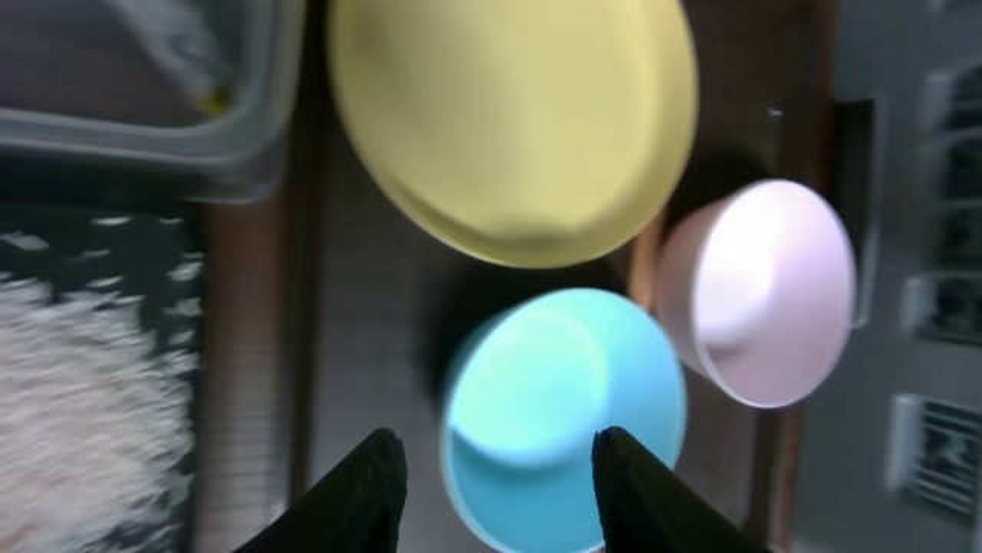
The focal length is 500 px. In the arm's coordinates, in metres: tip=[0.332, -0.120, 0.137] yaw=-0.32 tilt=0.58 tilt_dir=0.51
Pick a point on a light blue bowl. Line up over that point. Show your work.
Light blue bowl: at (563, 370)
Going straight down, the gripper lands at: (364, 341)
Error right in the image ≈ 0.101 m
Error up in the image ≈ -0.020 m
Image right, in the arm's axes = (cos(yaw), sin(yaw)) = (cos(-0.32), sin(-0.32)) = (0.949, -0.315)
Image up, in the arm's axes = (-sin(yaw), cos(yaw)) = (0.315, 0.949)
Move = error right × image right + error up × image up = 0.101 × (0.949, -0.315) + (-0.020) × (0.315, 0.949) = (0.090, -0.051) m
Goal = tip + move = (0.332, -0.120) + (0.090, -0.051) = (0.422, -0.171) m
Distance to move = √(0.090² + (-0.051)²) = 0.103 m
Lined up to begin with (within 0.02 m)? 0.103 ≥ 0.02, so no
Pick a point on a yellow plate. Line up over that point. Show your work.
Yellow plate: at (516, 100)
Going straight down, the gripper lands at: (364, 341)
Error right in the image ≈ 0.072 m
Error up in the image ≈ 0.116 m
Image right, in the arm's axes = (cos(yaw), sin(yaw)) = (cos(-0.32), sin(-0.32)) = (0.949, -0.315)
Image up, in the arm's axes = (-sin(yaw), cos(yaw)) = (0.315, 0.949)
Move = error right × image right + error up × image up = 0.072 × (0.949, -0.315) + 0.116 × (0.315, 0.949) = (0.105, 0.087) m
Goal = tip + move = (0.332, -0.120) + (0.105, 0.087) = (0.437, -0.033) m
Distance to move = √(0.105² + 0.087²) = 0.136 m
Lined up to begin with (within 0.02 m)? 0.136 ≥ 0.02, so no
